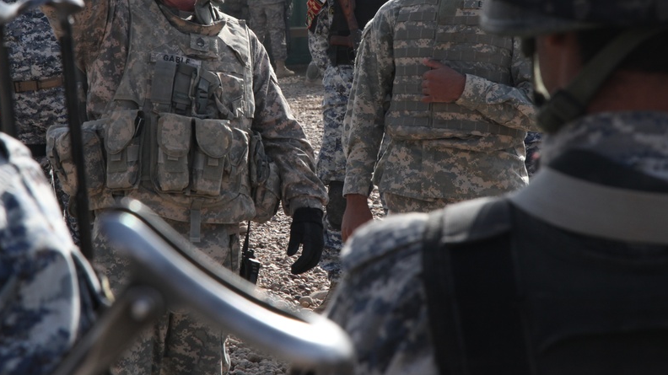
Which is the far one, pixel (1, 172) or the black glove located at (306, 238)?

the black glove located at (306, 238)

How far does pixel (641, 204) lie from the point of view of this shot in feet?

7.1 feet

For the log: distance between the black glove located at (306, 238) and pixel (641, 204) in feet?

6.1 feet

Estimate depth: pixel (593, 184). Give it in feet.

7.2 feet

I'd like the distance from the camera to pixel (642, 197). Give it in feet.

7.1 feet

